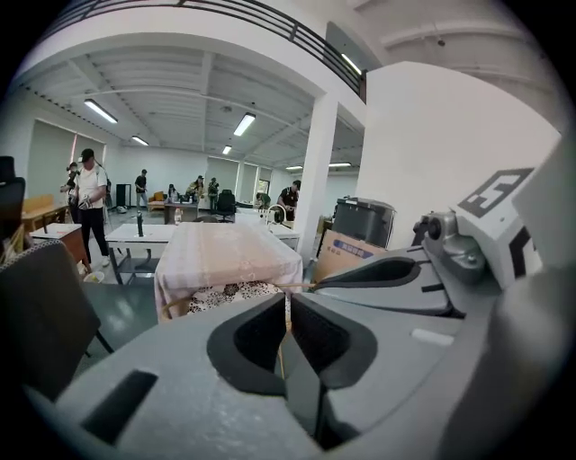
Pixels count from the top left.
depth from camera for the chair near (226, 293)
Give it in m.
0.56
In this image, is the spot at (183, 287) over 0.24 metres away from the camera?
yes
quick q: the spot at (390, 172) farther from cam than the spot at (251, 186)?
no
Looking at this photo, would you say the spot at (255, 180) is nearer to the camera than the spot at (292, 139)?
no
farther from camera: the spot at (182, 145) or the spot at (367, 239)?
spot at (182, 145)
